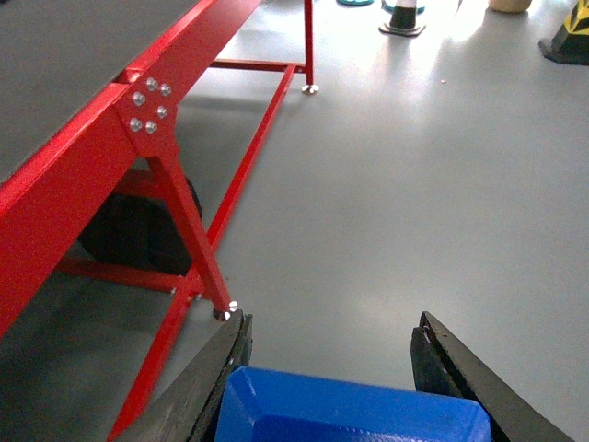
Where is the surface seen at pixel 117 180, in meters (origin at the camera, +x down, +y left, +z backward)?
(-0.070, 0.263, -0.527)

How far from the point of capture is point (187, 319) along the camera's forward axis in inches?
45.45

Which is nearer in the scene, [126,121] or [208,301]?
[126,121]

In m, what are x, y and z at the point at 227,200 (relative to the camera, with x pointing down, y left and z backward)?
(-0.100, 0.257, -1.294)

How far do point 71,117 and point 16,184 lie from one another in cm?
12.4

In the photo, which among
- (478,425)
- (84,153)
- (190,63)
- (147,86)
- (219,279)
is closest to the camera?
(478,425)

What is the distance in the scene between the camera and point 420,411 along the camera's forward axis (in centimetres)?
6.4

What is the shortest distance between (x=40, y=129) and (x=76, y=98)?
0.076 m

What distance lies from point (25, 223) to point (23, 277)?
5.9cm

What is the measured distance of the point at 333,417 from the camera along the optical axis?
0.062 meters

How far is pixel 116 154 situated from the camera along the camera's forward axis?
51.8 centimetres

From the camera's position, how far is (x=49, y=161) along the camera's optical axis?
0.417 meters

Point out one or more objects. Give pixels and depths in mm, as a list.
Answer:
- bright-blue plastic block [354, 410]: 63 mm

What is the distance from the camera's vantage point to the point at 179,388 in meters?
0.072

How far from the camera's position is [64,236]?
1.456 feet

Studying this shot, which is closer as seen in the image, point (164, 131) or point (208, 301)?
point (164, 131)

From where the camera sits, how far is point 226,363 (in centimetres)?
7.7

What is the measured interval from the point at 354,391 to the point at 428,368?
20mm
